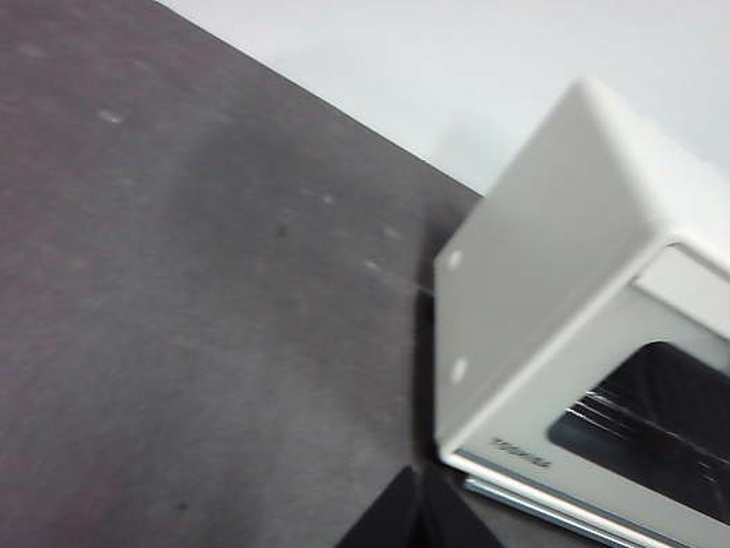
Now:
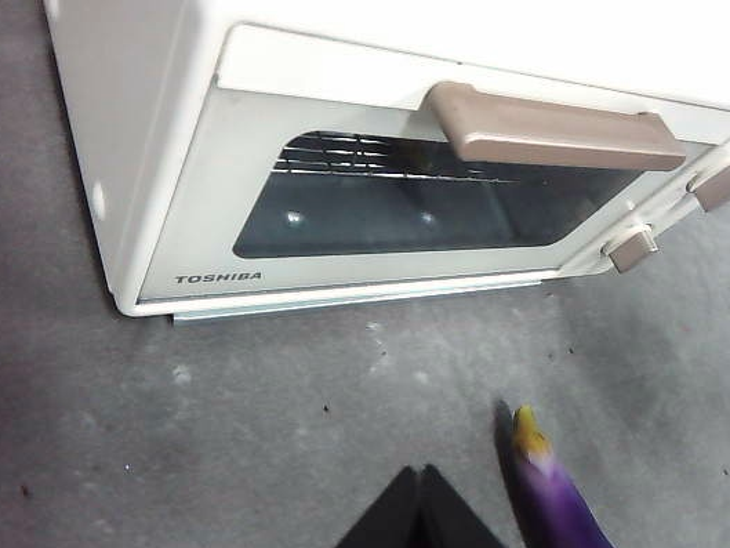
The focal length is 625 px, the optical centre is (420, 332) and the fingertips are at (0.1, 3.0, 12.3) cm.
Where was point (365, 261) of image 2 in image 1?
[627, 489]
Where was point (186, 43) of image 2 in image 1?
[630, 247]
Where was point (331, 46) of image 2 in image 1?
[716, 279]
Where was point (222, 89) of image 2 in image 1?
[633, 287]
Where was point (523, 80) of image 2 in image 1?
out of view
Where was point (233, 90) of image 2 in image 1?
[639, 290]
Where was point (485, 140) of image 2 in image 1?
out of view
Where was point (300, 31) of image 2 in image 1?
[708, 260]
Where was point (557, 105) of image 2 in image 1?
out of view
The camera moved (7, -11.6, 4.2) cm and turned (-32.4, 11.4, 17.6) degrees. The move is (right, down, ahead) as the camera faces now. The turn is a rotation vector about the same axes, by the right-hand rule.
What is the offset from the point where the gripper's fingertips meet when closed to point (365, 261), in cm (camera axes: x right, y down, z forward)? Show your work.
Same point in image 1: (627, 489)
Lens distortion: small
Without the rotation = (627, 489) rotated by (32.4, -11.4, -17.6) degrees = (482, 79)
Disparity in y = 79 - 261 = -182 px
Pixels from centre = 79 - 332 = -253 px
Depth = (focal length * move down - pixels from centre * move ahead) / disparity = (625 * (-11.6) - (-253) * 4.2) / (-182) = (-7250 - (-1062.6)) / (-182) = -6187.4 / (-182) = 34.0 cm
Right of the camera = (x - centre x) * depth / focal length = (365 - 420) * 34.0 / 625 = -3.0 cm
Down from the camera = (y - centre y) * depth / focal length = (261 - 332) * 34.0 / 625 = -3.9 cm
Offset = (right, down, depth) - fingertips = (-3.0, -3.9, 34.0) - (0.1, 3.0, 12.3) = (-3.1, -6.9, 21.7) cm
Would closing now pinch that exact spot? no
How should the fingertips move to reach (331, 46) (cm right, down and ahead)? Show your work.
Same point in image 1: (716, 279)
Lens distortion: small
Without the rotation = (716, 279) rotated by (32.4, -11.4, -17.6) degrees = (538, -214)
Disparity in y = -214 - 46 = -260 px
Pixels from centre = -214 - 332 = -546 px
Depth = (focal length * move down - pixels from centre * move ahead) / disparity = (625 * (-11.6) - (-546) * 4.2) / (-260) = (-7250 - (-2293.2)) / (-260) = -4956.8 / (-260) = 19.1 cm
Right of the camera = (x - centre x) * depth / focal length = (331 - 420) * 19.1 / 625 = -2.7 cm
Down from the camera = (y - centre y) * depth / focal length = (46 - 332) * 19.1 / 625 = -8.7 cm
Offset = (right, down, depth) - fingertips = (-2.7, -8.7, 19.1) - (0.1, 3.0, 12.3) = (-2.8, -11.7, 6.8) cm
Would closing now pinch that exact spot? no
